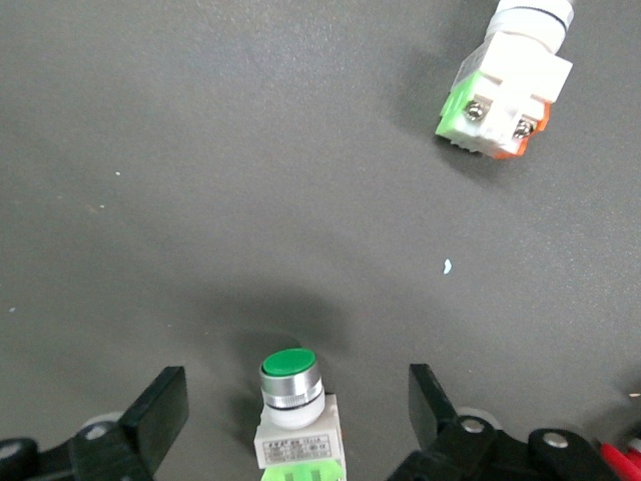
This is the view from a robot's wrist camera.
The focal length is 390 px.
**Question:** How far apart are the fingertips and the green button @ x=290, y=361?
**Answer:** about 1.5 cm

